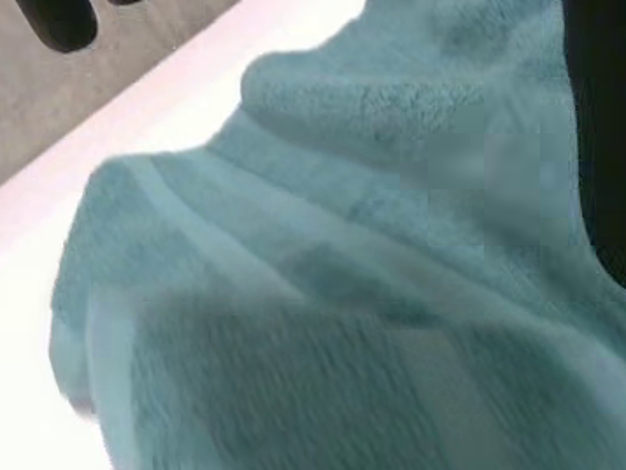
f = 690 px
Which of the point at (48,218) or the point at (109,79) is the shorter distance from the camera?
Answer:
point at (48,218)
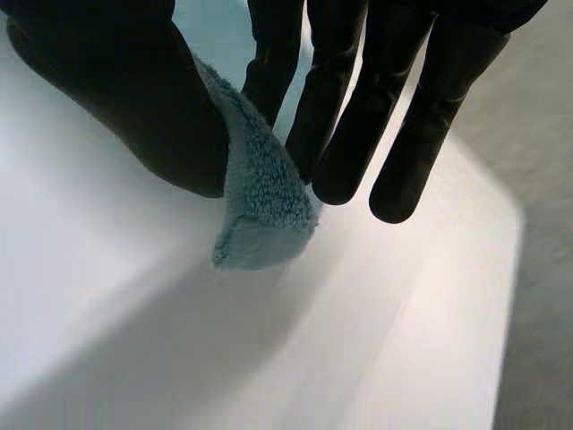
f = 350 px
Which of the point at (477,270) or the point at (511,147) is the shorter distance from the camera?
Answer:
point at (477,270)
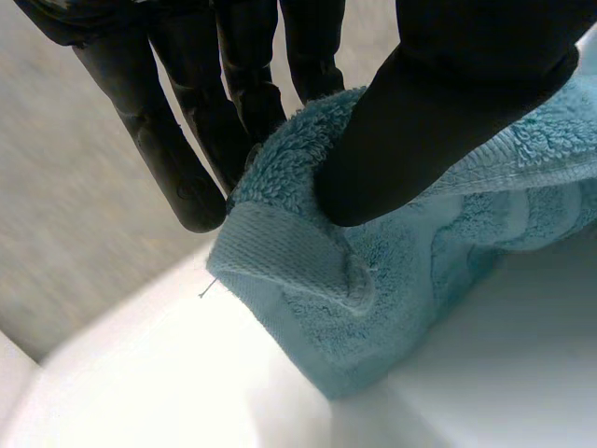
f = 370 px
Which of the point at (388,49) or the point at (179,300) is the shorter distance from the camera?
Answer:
point at (179,300)
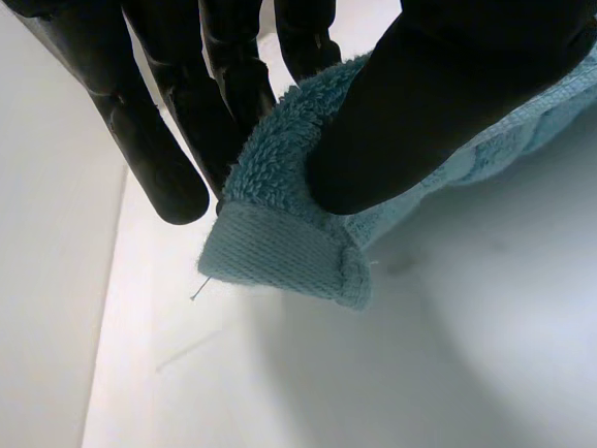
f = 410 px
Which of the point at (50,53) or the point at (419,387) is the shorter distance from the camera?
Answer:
point at (419,387)
